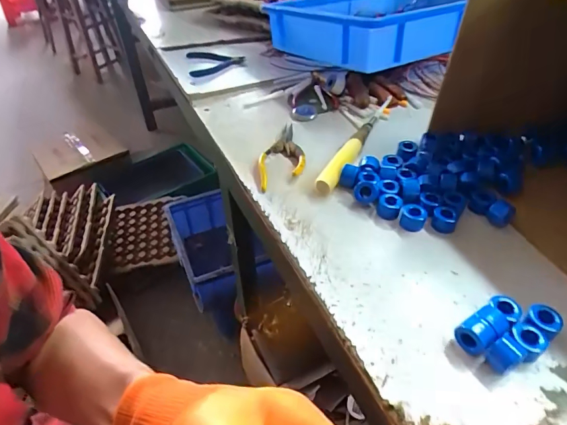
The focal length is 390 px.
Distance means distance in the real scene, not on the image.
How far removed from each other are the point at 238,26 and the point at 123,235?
0.85m

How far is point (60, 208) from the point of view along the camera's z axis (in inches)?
58.77

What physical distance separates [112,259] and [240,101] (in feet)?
2.80

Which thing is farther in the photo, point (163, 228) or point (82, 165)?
point (82, 165)

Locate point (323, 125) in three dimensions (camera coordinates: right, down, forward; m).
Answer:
(0.070, -0.153, 0.678)

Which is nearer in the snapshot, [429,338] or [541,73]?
[429,338]

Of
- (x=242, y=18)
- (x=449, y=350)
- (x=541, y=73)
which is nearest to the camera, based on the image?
(x=449, y=350)

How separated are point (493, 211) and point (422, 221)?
8.8cm

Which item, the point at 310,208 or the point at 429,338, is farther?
the point at 310,208

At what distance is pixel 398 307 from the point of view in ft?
1.21

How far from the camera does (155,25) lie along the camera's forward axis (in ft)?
5.03

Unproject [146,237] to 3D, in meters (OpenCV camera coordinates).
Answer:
(-0.497, 0.092, 1.411)

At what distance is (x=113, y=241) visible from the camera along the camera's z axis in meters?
1.41

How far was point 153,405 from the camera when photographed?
0.22 m

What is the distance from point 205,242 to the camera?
1271 mm

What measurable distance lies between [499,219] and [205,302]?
2.527 feet

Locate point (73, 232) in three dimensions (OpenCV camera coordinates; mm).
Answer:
(-755, 73, 1400)

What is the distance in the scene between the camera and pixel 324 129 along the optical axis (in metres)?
0.68

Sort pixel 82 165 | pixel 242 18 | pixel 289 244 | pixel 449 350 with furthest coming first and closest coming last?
1. pixel 82 165
2. pixel 242 18
3. pixel 289 244
4. pixel 449 350

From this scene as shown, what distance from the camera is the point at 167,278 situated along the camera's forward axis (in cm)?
127.8

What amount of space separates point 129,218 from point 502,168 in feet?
4.41

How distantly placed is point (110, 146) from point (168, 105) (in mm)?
682

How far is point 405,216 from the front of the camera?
0.45m
